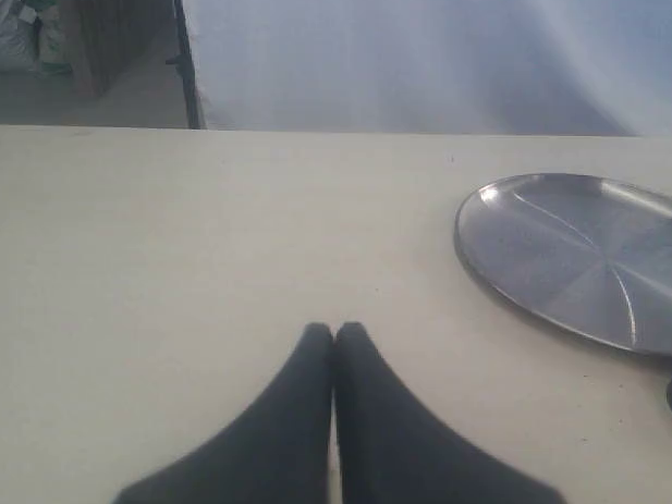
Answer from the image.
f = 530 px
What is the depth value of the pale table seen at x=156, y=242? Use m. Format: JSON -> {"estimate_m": 0.461}
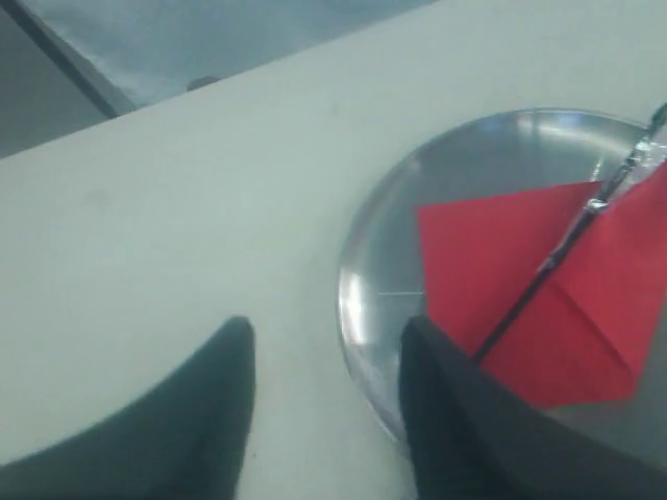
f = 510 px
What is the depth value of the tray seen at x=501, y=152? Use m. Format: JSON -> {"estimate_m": 0.368}
